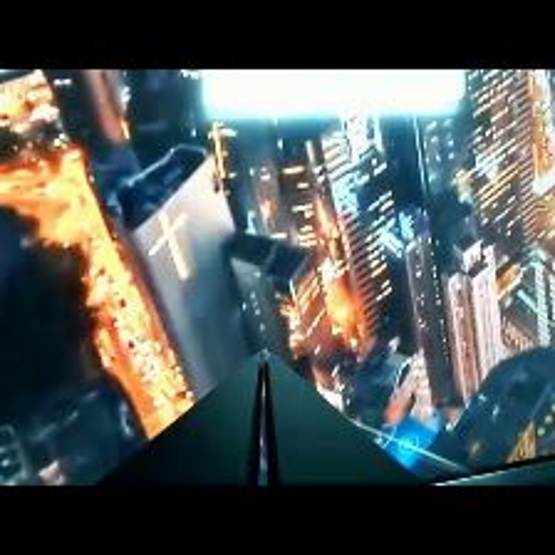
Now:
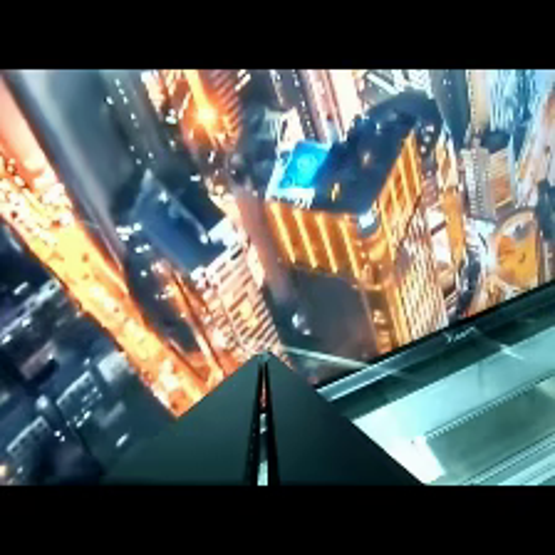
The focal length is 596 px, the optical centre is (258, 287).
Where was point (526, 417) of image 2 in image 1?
out of view
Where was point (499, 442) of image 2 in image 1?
out of view
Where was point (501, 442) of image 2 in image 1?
out of view
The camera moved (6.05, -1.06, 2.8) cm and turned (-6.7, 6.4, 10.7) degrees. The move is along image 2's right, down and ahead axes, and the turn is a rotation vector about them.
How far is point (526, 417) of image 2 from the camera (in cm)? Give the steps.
Match in image 1: out of view, so can't triangulate
Depth ≈ 46.3 cm
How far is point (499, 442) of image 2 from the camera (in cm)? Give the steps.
Match in image 1: out of view, so can't triangulate
Depth ≈ 45.8 cm
